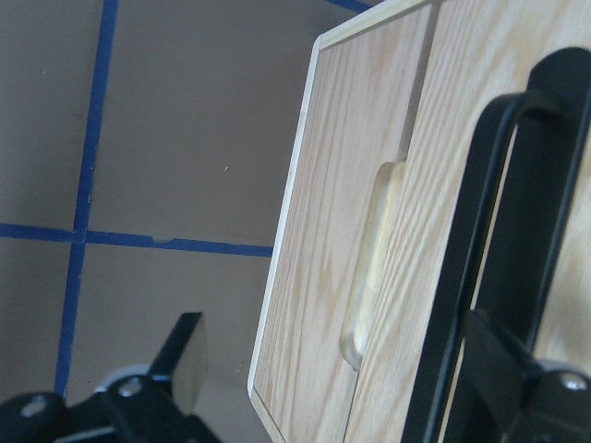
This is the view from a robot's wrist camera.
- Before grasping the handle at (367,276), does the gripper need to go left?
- No.
